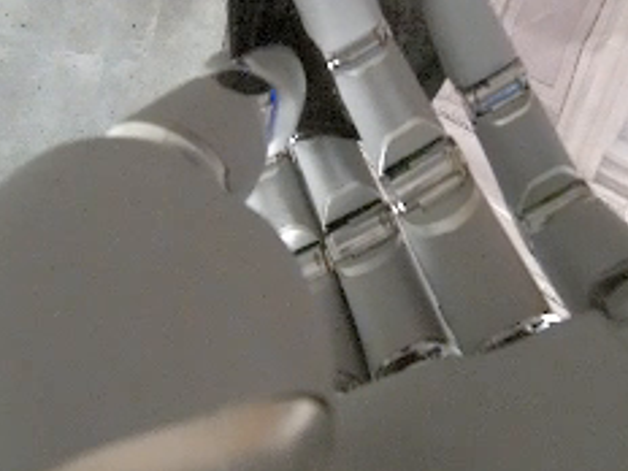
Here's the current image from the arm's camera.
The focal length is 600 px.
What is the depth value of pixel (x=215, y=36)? ~34.6 in
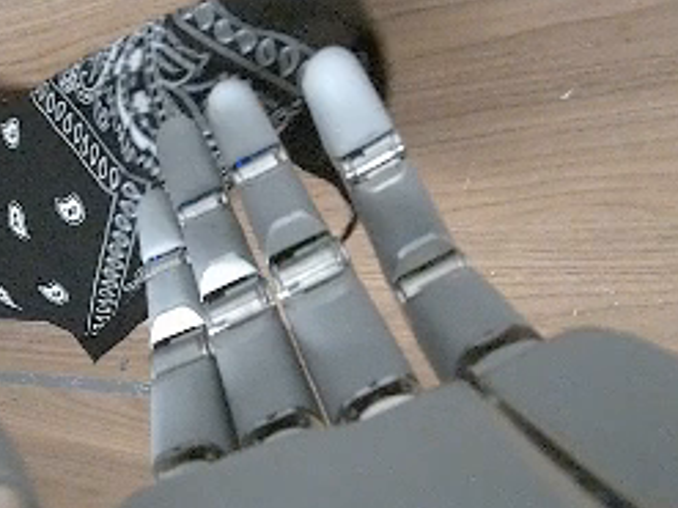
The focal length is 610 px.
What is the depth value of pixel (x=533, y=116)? ~14.3 in
